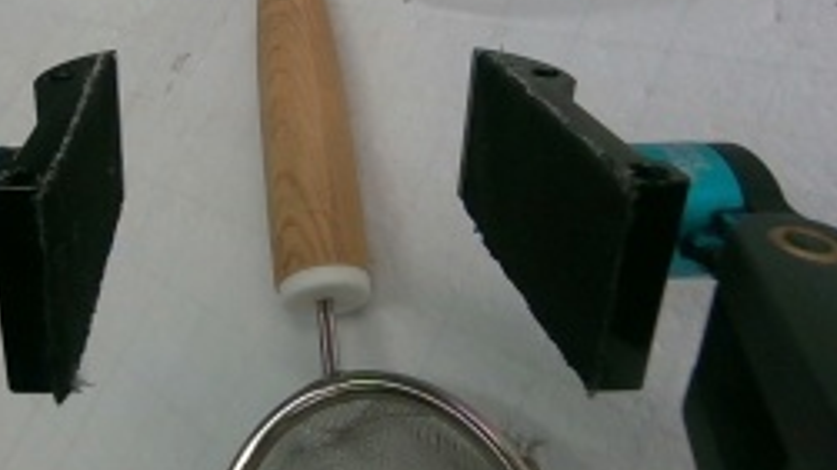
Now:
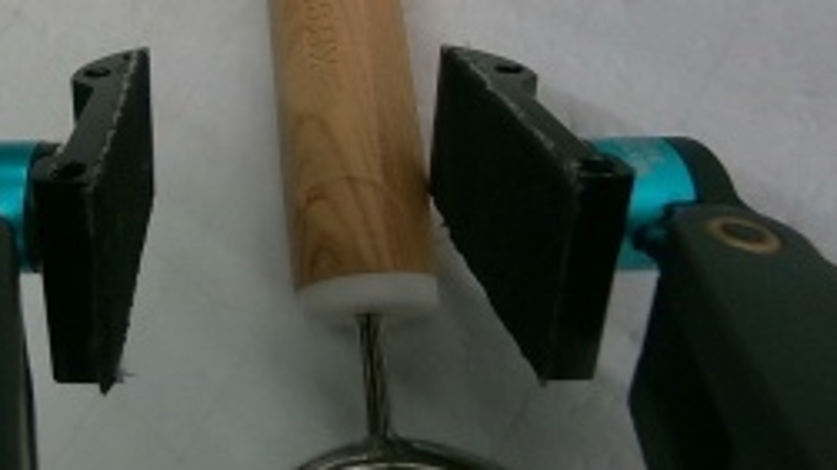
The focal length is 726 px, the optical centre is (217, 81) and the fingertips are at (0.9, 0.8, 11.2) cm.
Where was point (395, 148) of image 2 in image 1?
[340, 193]
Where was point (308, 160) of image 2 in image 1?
[282, 202]
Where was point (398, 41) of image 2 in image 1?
[342, 131]
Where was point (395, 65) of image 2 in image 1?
[340, 143]
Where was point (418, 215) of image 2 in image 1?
[357, 232]
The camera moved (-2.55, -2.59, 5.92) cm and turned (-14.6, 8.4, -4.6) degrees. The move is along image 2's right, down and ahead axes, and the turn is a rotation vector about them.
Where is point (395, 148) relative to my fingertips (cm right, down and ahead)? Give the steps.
Match in image 1: (340, 193)
Lens distortion: small
Without the rotation = (340, 193) rotated by (14.6, -8.4, 4.6) degrees = (230, 12)
Parallax in x = 230 - 395 = -165 px
Pixels from centre = 230 - 217 = 13 px
Depth = (focal length * move right - pixels from centre * move ahead) / parallax = (726 * (-2.55) - 13 * 5.92) / (-165) = (-1851.3 - 76.96) / (-165) = -1928.26 / (-165) = 11.7 cm
Right of the camera = (x - centre x) * depth / focal length = (395 - 217) * 11.7 / 726 = 2.9 cm
Down from the camera = (y - centre y) * depth / focal length = (148 - 81) * 11.7 / 726 = 1.1 cm
From the fingertips = (right, down, depth) - fingertips = (2.9, 1.1, 11.7) - (0.9, 0.8, 11.2) = (2.0, 0.3, 0.5) cm
Is that point where the fingertips would close? yes
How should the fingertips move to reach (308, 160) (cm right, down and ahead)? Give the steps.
Match in image 1: (282, 202)
Lens distortion: small
Without the rotation = (282, 202) rotated by (14.6, -8.4, 4.6) degrees = (172, 16)
Parallax in y = 16 - 160 = -144 px
Pixels from centre = 16 - 81 = -65 px
Depth = (focal length * move down - pixels from centre * move ahead) / parallax = (726 * (-2.59) - (-65) * 5.92) / (-144) = (-1880.34 - (-384.8)) / (-144) = -1495.54 / (-144) = 10.4 cm
Right of the camera = (x - centre x) * depth / focal length = (308 - 217) * 10.4 / 726 = 1.3 cm
Down from the camera = (y - centre y) * depth / focal length = (160 - 81) * 10.4 / 726 = 1.1 cm
From the fingertips = (right, down, depth) - fingertips = (1.3, 1.1, 10.4) - (0.9, 0.8, 11.2) = (0.4, 0.3, -0.8) cm
Is that point where the fingertips would close? yes
